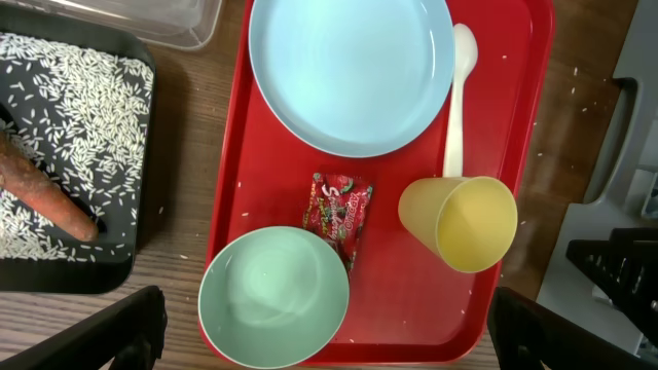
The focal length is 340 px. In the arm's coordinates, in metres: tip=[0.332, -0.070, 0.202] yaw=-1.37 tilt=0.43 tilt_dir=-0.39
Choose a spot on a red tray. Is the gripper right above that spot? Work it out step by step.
Red tray: at (418, 303)
Going straight down, the gripper lands at: (269, 199)
Error right in the picture ≈ 0.157 m
Error up in the picture ≈ -0.116 m
Picture right, in the arm's axes = (cos(yaw), sin(yaw)) = (cos(-1.37), sin(-1.37)) = (0.199, -0.980)
Picture up, in the arm's axes = (-sin(yaw), cos(yaw)) = (0.980, 0.199)
Move = error right * picture right + error up * picture up = 0.157 * (0.199, -0.980) + (-0.116) * (0.980, 0.199) = (-0.082, -0.177) m
Goal = tip + move = (0.332, -0.070) + (-0.082, -0.177) = (0.250, -0.247) m
Length of the move = sqrt((-0.082)^2 + (-0.177)^2) = 0.195 m
Lined up (within 0.02 m)? 0.195 >= 0.02, so no
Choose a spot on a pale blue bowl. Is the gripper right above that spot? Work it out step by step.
Pale blue bowl: at (353, 57)
Going straight down, the gripper lands at: (269, 199)
Error right in the picture ≈ 0.074 m
Error up in the picture ≈ 0.130 m
Picture right, in the arm's axes = (cos(yaw), sin(yaw)) = (cos(-1.37), sin(-1.37)) = (0.199, -0.980)
Picture up, in the arm's axes = (-sin(yaw), cos(yaw)) = (0.980, 0.199)
Move = error right * picture right + error up * picture up = 0.074 * (0.199, -0.980) + 0.130 * (0.980, 0.199) = (0.142, -0.047) m
Goal = tip + move = (0.332, -0.070) + (0.142, -0.047) = (0.474, -0.117) m
Length of the move = sqrt(0.142^2 + (-0.047)^2) = 0.150 m
Lined up (within 0.02 m)? 0.150 >= 0.02, so no
